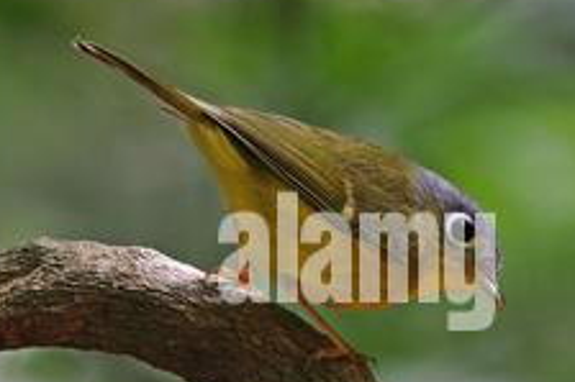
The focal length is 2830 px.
Operator: Depth of the small bird at (322, 188) from the viewer (centimetres)? Answer in a sentence.
Robot: The distance from the camera to the small bird at (322, 188) comes out to 62.6 cm.
Operator: Seen from the camera, which is farther off, the spot at pixel (334, 83) or the spot at pixel (206, 344)? Answer in a sentence.
Robot: Comparing how far the spot at pixel (334, 83) and the spot at pixel (206, 344) are from the camera, the farther is the spot at pixel (334, 83).
Operator: Say the depth of the spot at pixel (394, 229). Report lengths in centimetres. Answer in a sentence.
Robot: The distance from the camera to the spot at pixel (394, 229) comes out to 62.3 cm.
Operator: How far are the spot at pixel (334, 83) and the small bird at (322, 188) from each other (centimetres)? Answer in a sentence.
Robot: The distance separating the spot at pixel (334, 83) and the small bird at (322, 188) is roughly 13.3 cm.
